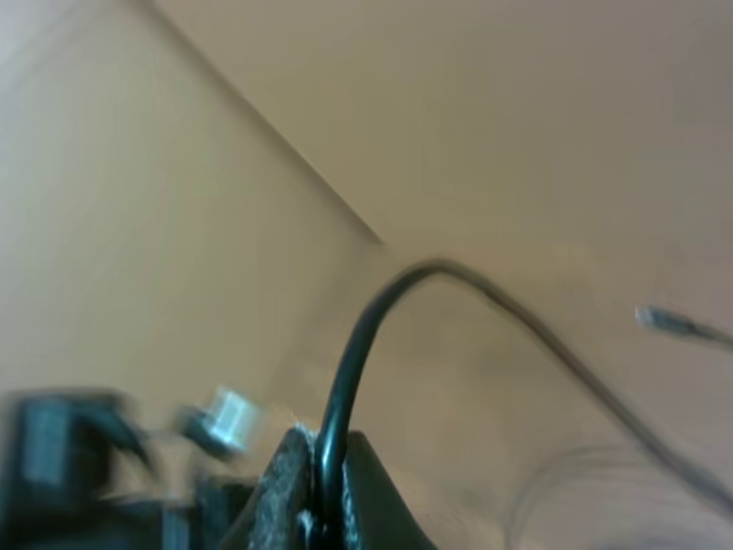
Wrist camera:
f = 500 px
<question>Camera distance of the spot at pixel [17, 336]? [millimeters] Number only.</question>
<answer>638</answer>
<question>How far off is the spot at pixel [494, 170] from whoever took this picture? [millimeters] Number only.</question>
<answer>648</answer>
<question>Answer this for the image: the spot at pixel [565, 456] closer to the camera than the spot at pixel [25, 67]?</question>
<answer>yes</answer>
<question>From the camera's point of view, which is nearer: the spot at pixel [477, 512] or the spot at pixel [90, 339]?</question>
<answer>spot at pixel [477, 512]</answer>
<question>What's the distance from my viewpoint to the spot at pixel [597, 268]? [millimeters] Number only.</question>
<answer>666</answer>
